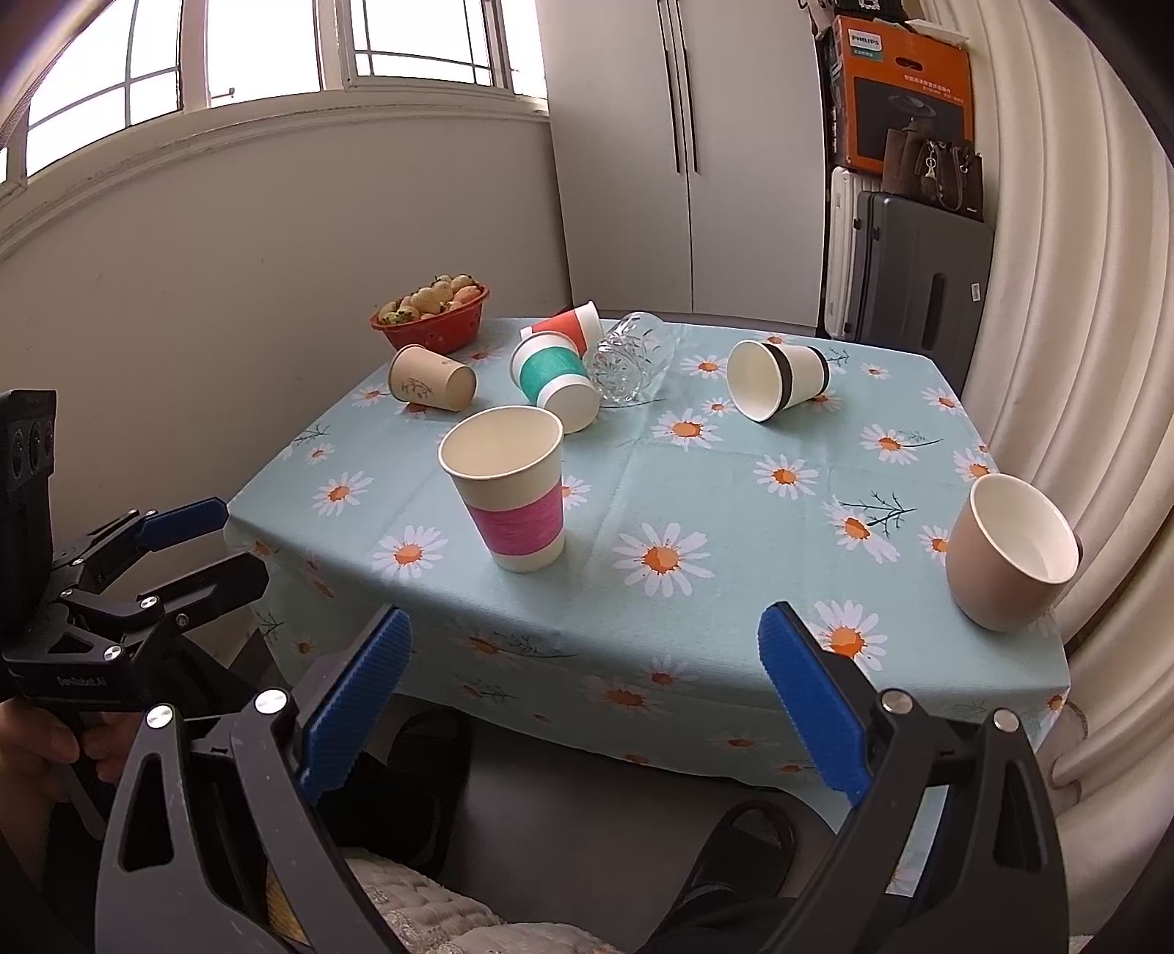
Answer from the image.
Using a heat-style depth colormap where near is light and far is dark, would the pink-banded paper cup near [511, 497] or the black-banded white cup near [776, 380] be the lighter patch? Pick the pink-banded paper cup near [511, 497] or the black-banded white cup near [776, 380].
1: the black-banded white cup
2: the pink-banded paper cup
2
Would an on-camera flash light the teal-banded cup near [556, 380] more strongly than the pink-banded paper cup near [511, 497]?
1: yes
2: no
2
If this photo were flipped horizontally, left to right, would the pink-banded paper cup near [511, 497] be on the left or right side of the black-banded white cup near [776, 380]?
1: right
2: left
1
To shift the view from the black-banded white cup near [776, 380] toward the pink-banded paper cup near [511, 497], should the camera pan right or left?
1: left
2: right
1
